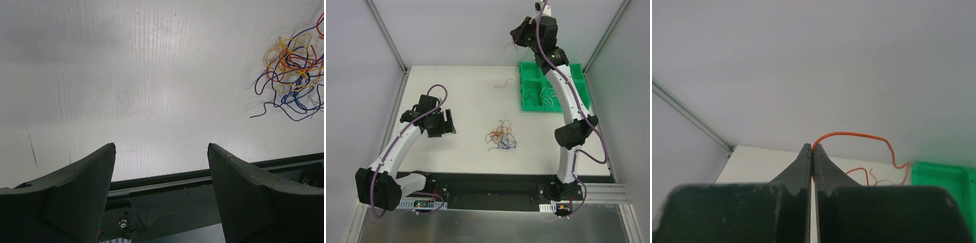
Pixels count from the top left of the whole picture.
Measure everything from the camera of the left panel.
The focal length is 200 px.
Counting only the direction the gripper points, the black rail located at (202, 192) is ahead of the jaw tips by 5.9 centimeters.
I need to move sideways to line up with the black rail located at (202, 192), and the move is 7.7 centimeters right.
